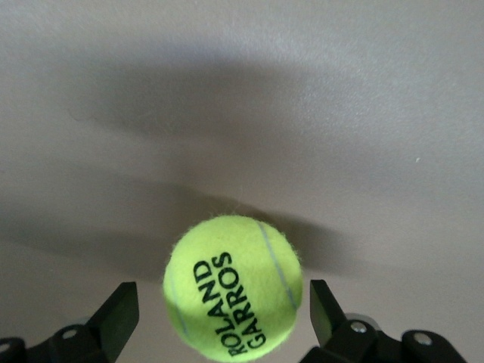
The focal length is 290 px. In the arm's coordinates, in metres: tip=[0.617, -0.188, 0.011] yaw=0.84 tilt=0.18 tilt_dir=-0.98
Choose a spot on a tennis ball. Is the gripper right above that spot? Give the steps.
Tennis ball: at (233, 288)
Where the gripper would land: (224, 289)
Gap right in the picture ≈ 0.008 m
Gap up in the picture ≈ 0.031 m
Picture right, in the arm's axes = (cos(yaw), sin(yaw)) = (cos(0.84), sin(0.84)) = (0.667, 0.745)
Picture up, in the arm's axes = (-sin(yaw), cos(yaw)) = (-0.745, 0.667)
Move = gap right × picture right + gap up × picture up = 0.008 × (0.667, 0.745) + 0.031 × (-0.745, 0.667) = (-0.018, 0.027) m
Goal = tip + move = (0.617, -0.188) + (-0.018, 0.027) = (0.599, -0.161) m
Length of the move = √((-0.018)² + 0.027²) = 0.032 m
Lined up (within 0.02 m)? 0.032 ≥ 0.02, so no
